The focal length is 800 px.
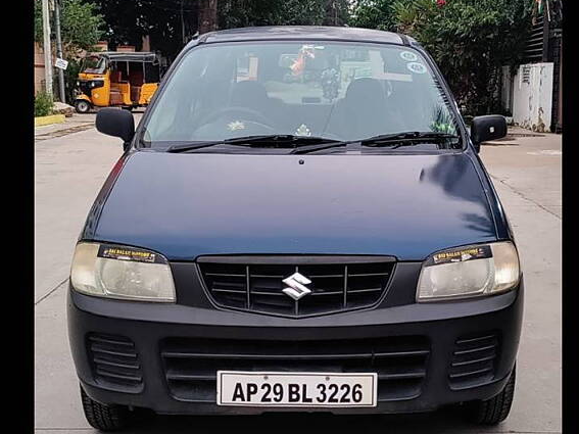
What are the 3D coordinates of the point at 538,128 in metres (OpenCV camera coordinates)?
(6.09, -2.17, 19.45)

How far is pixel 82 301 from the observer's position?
295cm

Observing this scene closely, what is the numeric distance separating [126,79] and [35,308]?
25.4 m

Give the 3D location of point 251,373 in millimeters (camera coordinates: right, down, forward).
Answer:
(-131, 544, 2776)

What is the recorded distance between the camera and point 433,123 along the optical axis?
396 cm

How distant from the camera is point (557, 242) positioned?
7.21m

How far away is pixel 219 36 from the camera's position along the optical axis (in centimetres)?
464

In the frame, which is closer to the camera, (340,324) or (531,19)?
(340,324)

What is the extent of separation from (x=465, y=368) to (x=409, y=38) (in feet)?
8.23

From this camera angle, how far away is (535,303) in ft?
17.3

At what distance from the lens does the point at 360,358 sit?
9.19 ft

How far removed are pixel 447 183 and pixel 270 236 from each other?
34.8 inches

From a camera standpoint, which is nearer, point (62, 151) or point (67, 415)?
point (67, 415)

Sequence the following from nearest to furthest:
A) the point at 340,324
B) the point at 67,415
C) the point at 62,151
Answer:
the point at 340,324, the point at 67,415, the point at 62,151

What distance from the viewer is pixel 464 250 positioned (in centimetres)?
293

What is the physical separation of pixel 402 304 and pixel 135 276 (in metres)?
0.97

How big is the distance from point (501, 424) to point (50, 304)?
3130 millimetres

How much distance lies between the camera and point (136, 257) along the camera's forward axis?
291 centimetres

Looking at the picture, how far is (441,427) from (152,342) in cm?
134

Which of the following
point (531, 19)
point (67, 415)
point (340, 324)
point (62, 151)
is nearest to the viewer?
point (340, 324)

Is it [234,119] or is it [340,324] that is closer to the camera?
[340,324]

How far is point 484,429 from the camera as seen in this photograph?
132 inches

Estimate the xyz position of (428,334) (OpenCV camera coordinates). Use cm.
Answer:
(49, 41, 280)
